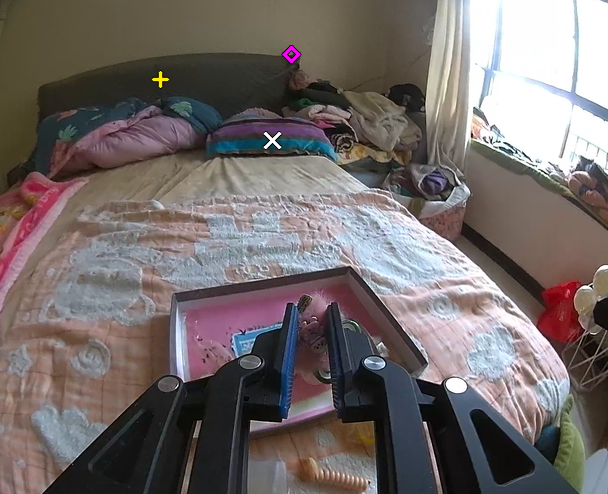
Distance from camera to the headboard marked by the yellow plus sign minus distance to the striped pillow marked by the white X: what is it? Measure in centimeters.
The depth offset of the headboard marked by the yellow plus sign relative to the striped pillow marked by the white X is 30.4 centimetres.
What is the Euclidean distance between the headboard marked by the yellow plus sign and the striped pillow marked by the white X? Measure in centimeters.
The actual distance between the headboard marked by the yellow plus sign and the striped pillow marked by the white X is close to 119.7 centimetres.
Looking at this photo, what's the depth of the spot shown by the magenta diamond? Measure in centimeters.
The spot shown by the magenta diamond lies at roughly 177.4 centimetres from the camera.
